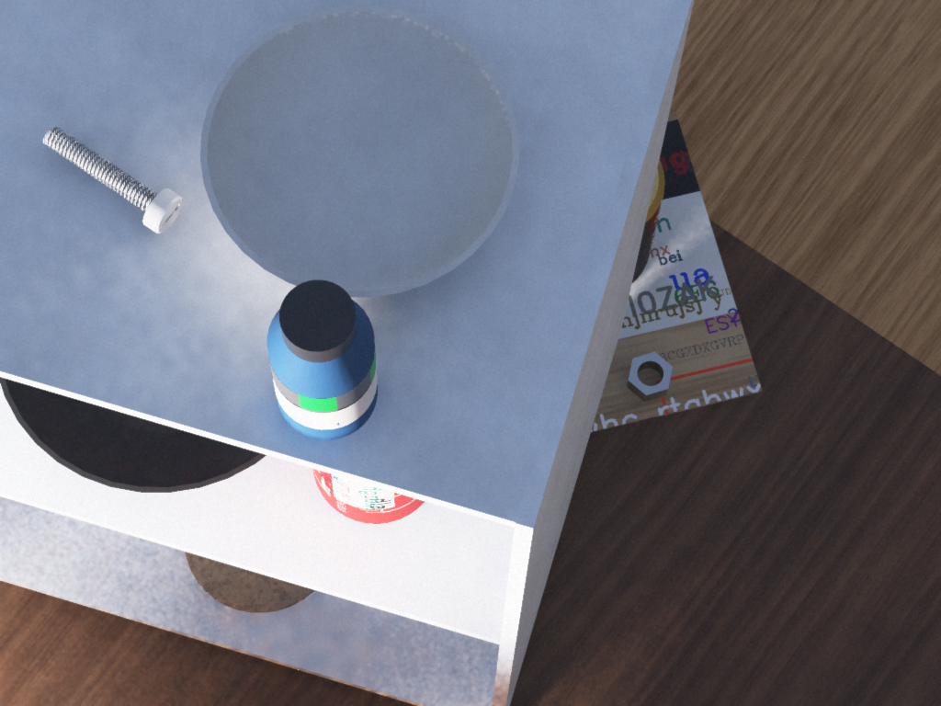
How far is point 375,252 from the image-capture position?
104.9 cm

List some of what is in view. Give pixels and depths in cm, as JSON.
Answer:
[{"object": "nut", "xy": [653, 364], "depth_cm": 152.1}, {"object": "bottle", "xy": [323, 360], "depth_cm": 94.8}]

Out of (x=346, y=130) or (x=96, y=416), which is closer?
(x=346, y=130)

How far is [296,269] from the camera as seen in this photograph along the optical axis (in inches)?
40.44

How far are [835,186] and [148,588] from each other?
0.999 m

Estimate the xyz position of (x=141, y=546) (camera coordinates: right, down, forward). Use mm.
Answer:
(-201, 118, 1477)

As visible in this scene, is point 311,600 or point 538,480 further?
point 311,600

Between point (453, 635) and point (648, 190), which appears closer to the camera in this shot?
point (648, 190)

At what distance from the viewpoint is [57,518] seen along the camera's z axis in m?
1.482

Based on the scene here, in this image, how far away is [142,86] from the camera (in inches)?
42.43

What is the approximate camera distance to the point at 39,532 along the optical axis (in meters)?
1.479

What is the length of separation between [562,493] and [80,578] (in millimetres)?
343

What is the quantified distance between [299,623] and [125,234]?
46.4 centimetres

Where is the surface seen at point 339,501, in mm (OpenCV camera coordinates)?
(-66, 75, 1223)

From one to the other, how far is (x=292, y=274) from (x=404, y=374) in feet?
0.214

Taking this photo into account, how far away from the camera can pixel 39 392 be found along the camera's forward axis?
1.253 meters

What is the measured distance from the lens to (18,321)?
1.040m

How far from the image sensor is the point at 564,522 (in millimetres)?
1497
